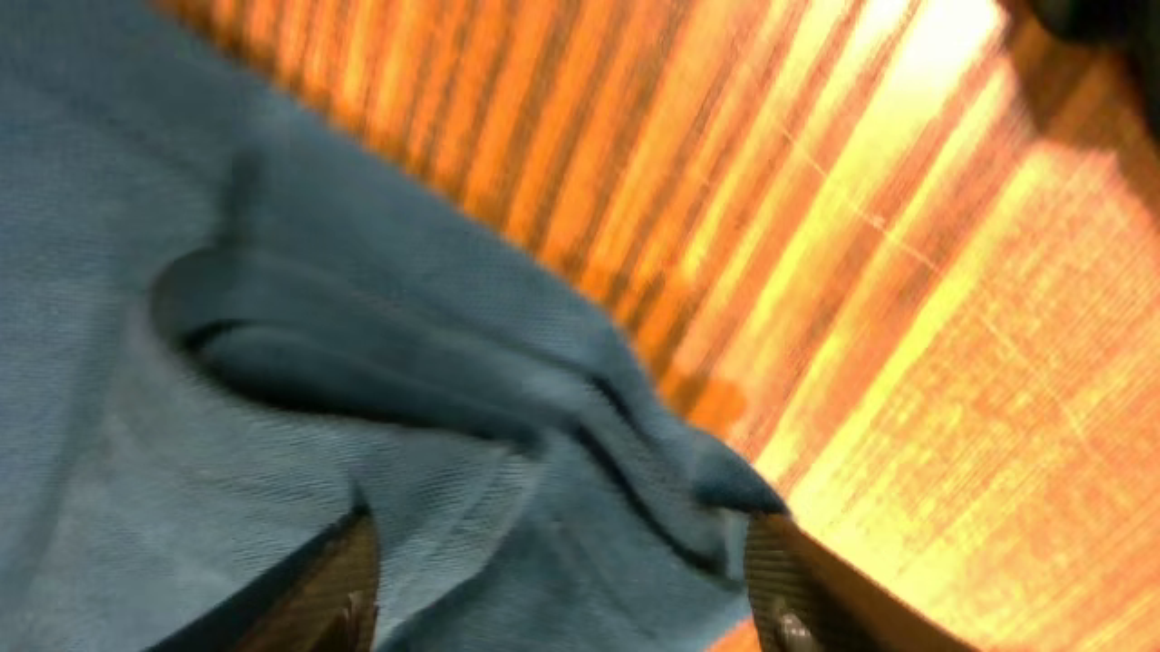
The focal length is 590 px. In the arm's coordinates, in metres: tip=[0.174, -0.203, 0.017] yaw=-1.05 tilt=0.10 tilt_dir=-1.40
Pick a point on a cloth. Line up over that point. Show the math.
Cloth: pixel (296, 352)
Spot straight below the gripper: (561, 439)
Gap right in the image ≈ -0.048 m
Gap up in the image ≈ 0.021 m
Image right, in the arm's axes = (cos(yaw), sin(yaw)) = (cos(-1.05), sin(-1.05)) = (0.498, -0.867)
Image up, in the arm's axes = (-sin(yaw), cos(yaw)) = (0.867, 0.498)
Move = gap right × image right + gap up × image up = -0.048 × (0.498, -0.867) + 0.021 × (0.867, 0.498) = (-0.006, 0.052) m
Target = tip + move = (0.174, -0.203) + (-0.006, 0.052) = (0.168, -0.151) m
Length of the move = √((-0.006)² + 0.052²) = 0.052 m
Lined up before moving (within 0.02 m)? 0.052 ≥ 0.02, so no
